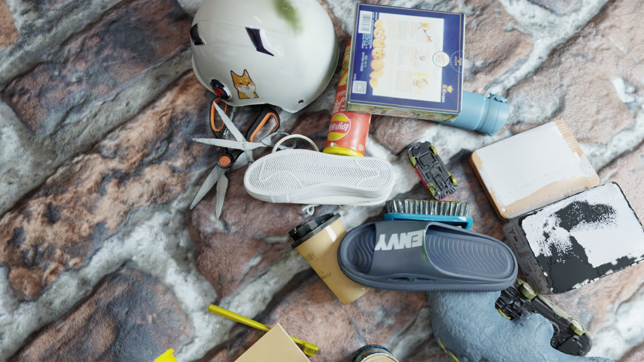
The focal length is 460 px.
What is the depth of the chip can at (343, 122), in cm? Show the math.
Edge pixels: (350, 41), (326, 153)
Real size across the line of sight ~ 19.9 cm
Size in pixels = sqrt((350 - 326)**2 + (153 - 41)**2) = 115 px
Depth = focal length * real size / size in pixels = 460 * 19.9 / 115 = 79.6 cm
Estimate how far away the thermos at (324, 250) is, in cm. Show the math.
Edge pixels: (311, 220), (347, 304)
Real size across the line of sight ~ 14.5 cm
Size in pixels = sqrt((347 - 311)**2 + (304 - 220)**2) = 91 px
Depth = focal length * real size / size in pixels = 460 * 14.5 / 91 = 73.3 cm
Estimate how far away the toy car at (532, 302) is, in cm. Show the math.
Edge pixels: (502, 291), (586, 354)
Real size across the line of sight ~ 16.3 cm
Size in pixels = sqrt((586 - 502)**2 + (354 - 291)**2) = 105 px
Depth = focal length * real size / size in pixels = 460 * 16.3 / 105 = 71.4 cm
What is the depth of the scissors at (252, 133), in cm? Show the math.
Edge pixels: (199, 142), (270, 106)
Real size across the line of sight ~ 13.5 cm
Size in pixels = sqrt((270 - 199)**2 + (142 - 106)**2) = 80 px
Depth = focal length * real size / size in pixels = 460 * 13.5 / 80 = 77.6 cm
